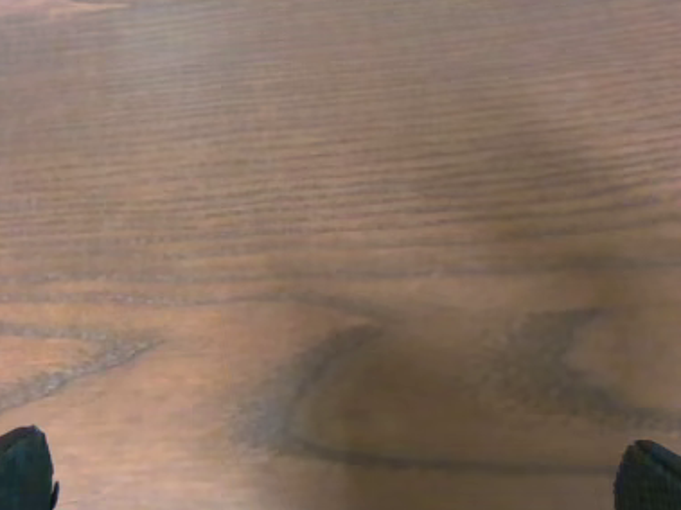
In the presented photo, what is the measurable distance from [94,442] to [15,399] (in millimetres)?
35

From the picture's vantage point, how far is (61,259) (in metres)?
0.226

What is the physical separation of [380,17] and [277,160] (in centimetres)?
9.4

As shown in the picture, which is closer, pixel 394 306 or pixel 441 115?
pixel 394 306

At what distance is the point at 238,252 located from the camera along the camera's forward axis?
0.225 meters

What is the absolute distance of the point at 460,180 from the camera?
0.236m

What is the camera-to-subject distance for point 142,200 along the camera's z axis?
237 mm

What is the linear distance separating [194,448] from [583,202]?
0.560ft

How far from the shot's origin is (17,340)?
0.694 ft

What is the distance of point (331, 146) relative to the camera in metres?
0.246

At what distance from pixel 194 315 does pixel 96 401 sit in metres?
0.045

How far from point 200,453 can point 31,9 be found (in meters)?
0.243

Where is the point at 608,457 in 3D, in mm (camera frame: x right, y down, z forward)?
(86, 65, 186)

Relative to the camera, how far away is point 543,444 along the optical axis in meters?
0.188

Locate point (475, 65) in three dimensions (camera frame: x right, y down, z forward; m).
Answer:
(0.060, -0.085, 0.264)

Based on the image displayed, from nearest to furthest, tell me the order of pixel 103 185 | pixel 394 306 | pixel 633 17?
pixel 394 306 → pixel 103 185 → pixel 633 17

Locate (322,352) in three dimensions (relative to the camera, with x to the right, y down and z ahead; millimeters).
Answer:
(-6, 35, 205)

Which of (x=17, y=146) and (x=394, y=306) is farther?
(x=17, y=146)

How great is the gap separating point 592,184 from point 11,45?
275 millimetres

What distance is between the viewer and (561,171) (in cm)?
23.6

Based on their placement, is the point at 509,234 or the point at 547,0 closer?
the point at 509,234

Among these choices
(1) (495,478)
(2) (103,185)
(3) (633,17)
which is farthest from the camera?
(3) (633,17)

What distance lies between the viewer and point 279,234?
0.747ft
